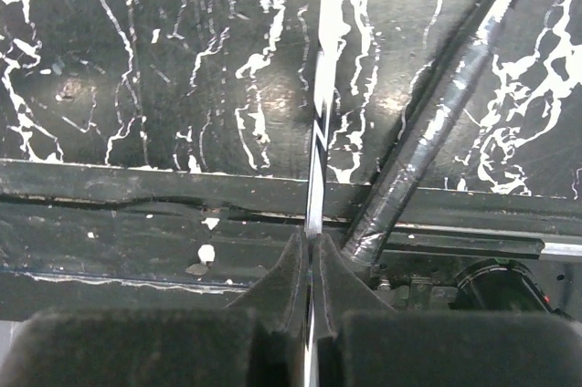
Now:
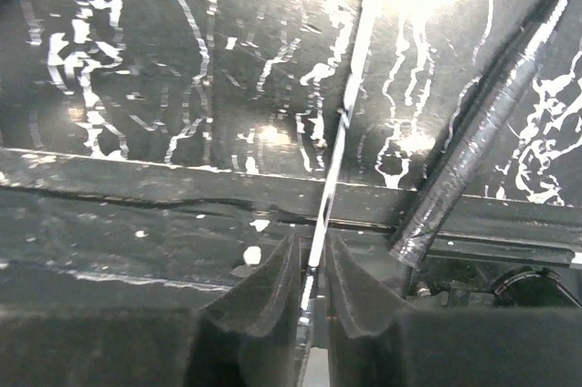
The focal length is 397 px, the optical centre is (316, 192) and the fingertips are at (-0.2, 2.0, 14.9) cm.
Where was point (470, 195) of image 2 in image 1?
[429, 188]
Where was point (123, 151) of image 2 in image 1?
[58, 153]
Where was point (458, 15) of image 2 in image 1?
out of view
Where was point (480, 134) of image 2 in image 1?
[430, 126]
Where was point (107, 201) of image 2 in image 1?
[54, 203]
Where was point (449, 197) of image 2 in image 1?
[402, 193]
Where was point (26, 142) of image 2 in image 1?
out of view
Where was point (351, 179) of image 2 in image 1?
[300, 175]
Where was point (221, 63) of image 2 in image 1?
[147, 58]
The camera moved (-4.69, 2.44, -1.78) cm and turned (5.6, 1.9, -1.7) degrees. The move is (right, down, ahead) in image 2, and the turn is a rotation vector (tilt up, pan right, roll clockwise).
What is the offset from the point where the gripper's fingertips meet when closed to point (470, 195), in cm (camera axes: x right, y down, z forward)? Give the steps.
Match in image 1: (429, 188)
Lens distortion: small
Without the rotation = (429, 188) rotated by (-5.6, -1.9, 1.7) degrees = (415, 230)
Disparity in x = 415 - 470 = -55 px
Pixels from centre = 415 - 316 = 99 px
Depth = (focal length * move right - pixels from centre * move ahead) / disparity = (397 * (-4.69) - 99 * (-1.78)) / (-55) = (-1861.93 - (-176.22)) / (-55) = -1685.71 / (-55) = 30.6 cm
Right of the camera = (x - centre x) * depth / focal length = (470 - 316) * 30.6 / 397 = 11.9 cm
Down from the camera = (y - centre y) * depth / focal length = (195 - 192) * 30.6 / 397 = 0.2 cm
Offset = (right, down, depth) - fingertips = (11.9, 0.2, 30.6) - (-0.2, 2.0, 14.9) = (12.1, -1.8, 15.7) cm
Between the fingers? no
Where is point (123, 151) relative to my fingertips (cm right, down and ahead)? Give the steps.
Match in image 1: (58, 153)
Lens distortion: small
Without the rotation = (58, 153) rotated by (-5.6, -1.9, 1.7) degrees = (41, 184)
Disparity in x = 41 - 123 = -82 px
Pixels from centre = 41 - 316 = -275 px
Depth = (focal length * move right - pixels from centre * move ahead) / disparity = (397 * (-4.69) - (-275) * (-1.78)) / (-82) = (-1861.93 - 489.5) / (-82) = -2351.43 / (-82) = 28.7 cm
Right of the camera: about -14.1 cm
Down from the camera: about -3.0 cm
Offset = (right, down, depth) - fingertips = (-14.1, -3.0, 28.7) - (-0.2, 2.0, 14.9) = (-13.9, -5.0, 13.8) cm
Between the fingers? no
